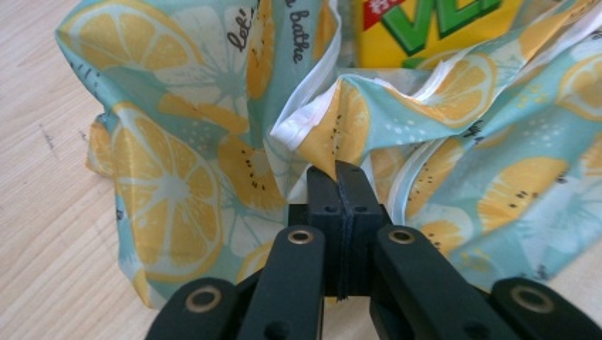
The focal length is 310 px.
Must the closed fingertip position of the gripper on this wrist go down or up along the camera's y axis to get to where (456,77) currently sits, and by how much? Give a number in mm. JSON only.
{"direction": "up", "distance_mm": 40}

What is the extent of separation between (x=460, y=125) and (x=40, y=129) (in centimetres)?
26.2

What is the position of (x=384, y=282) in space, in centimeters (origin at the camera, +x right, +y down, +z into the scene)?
(1.9, 2.6, 7.0)

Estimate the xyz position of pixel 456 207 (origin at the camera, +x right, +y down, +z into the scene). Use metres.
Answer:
(0.057, 0.014, 0.112)

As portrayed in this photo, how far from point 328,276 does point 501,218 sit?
2.56 inches

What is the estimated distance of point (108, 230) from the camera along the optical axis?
0.557ft

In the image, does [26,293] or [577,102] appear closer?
[577,102]

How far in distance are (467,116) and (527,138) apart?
2.6 centimetres

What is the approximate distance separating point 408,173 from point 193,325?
86 mm

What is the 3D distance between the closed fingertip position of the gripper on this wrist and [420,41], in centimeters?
6.6

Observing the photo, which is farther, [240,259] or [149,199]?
[240,259]

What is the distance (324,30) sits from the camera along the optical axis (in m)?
0.121

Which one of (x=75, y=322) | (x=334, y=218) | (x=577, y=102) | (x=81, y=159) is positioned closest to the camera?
(x=334, y=218)

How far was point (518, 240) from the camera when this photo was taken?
9.8 centimetres

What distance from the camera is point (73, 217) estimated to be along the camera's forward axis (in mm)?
178

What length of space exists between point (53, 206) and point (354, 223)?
7.63 inches

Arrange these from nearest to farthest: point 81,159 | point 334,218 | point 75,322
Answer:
point 334,218 < point 75,322 < point 81,159

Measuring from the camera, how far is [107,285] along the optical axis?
155 mm

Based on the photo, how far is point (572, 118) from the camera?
100 millimetres

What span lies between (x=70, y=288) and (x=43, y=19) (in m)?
0.257

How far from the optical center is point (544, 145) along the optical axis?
0.345ft

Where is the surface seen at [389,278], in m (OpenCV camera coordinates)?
(0.019, 0.023, 0.064)

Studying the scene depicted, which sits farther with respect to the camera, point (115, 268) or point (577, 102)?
point (115, 268)

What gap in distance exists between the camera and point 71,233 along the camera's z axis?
0.567 feet

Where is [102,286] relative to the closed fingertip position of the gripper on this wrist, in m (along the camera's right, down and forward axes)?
(-0.111, 0.054, 0.043)

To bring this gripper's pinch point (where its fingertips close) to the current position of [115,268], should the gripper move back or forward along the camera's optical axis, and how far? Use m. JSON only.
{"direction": "forward", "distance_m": 0.046}

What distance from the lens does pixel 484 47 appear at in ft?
0.354
